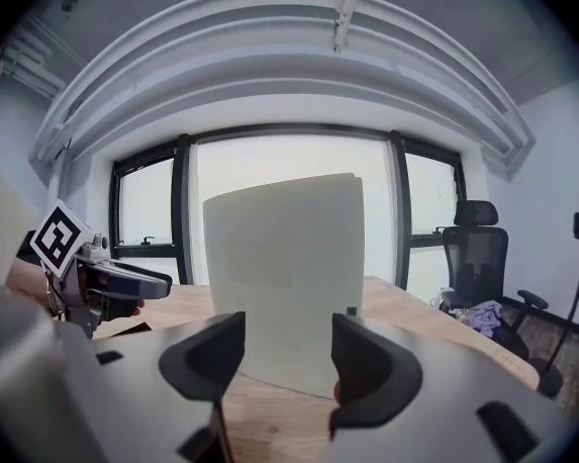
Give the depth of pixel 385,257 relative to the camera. Roughly 111.0 centimetres.
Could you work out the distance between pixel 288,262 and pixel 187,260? Close to 115.2 centimetres.
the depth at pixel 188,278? Approximately 99.9 centimetres.
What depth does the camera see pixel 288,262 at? That's 17.3 centimetres.
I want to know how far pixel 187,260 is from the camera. Close to 101.1 centimetres.
